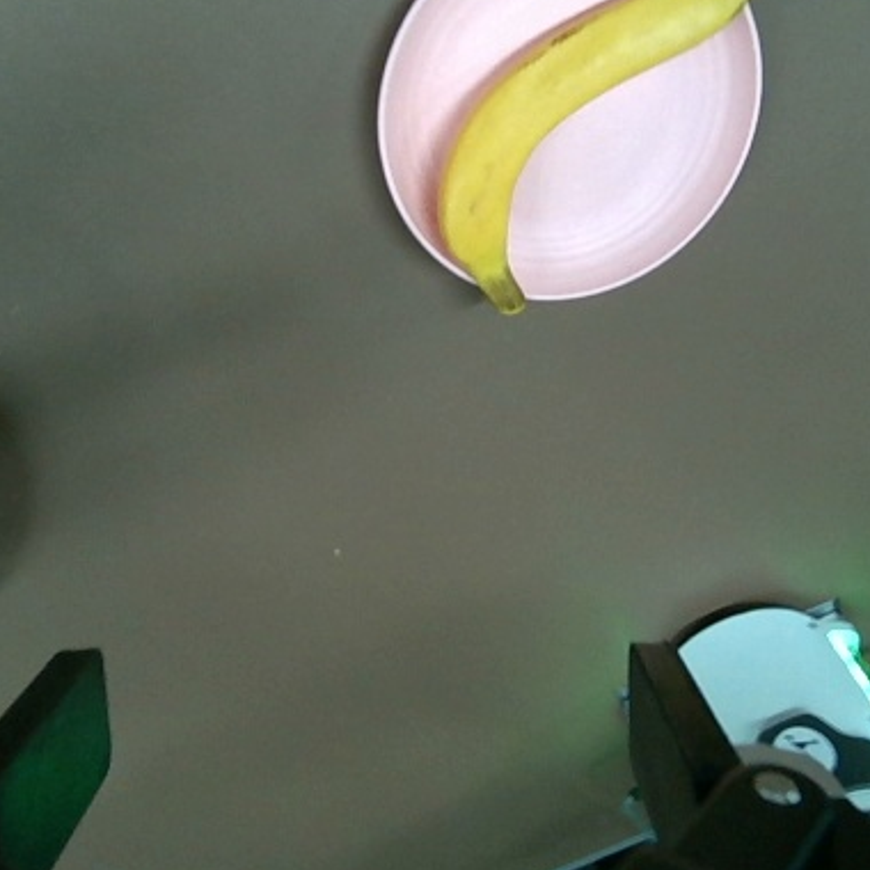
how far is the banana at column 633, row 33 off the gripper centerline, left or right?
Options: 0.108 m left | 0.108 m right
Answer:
0.108 m right
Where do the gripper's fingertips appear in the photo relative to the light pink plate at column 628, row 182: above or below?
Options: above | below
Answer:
below
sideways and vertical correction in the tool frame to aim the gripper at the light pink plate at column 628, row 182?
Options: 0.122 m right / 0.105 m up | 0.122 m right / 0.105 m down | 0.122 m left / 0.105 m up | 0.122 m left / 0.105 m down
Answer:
0.122 m right / 0.105 m up
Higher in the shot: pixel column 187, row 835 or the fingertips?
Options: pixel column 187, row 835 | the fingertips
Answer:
the fingertips
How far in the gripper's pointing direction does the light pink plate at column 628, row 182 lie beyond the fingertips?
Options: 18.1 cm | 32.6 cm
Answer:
32.6 cm
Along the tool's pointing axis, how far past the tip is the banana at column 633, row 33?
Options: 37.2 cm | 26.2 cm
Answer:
26.2 cm
